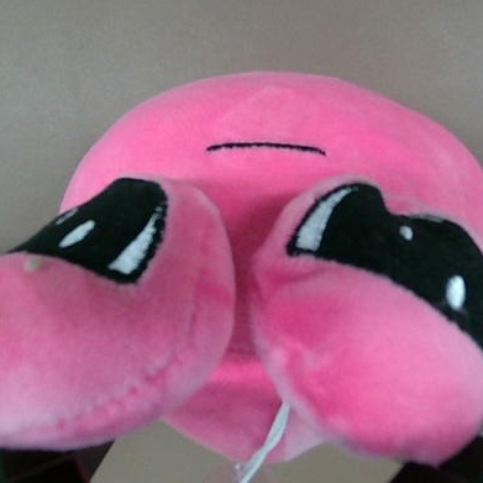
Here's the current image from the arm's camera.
[request] How far do the arm's fingertips sit from the toy @ (269,251)? In mm, please.
[reply] approx 63 mm
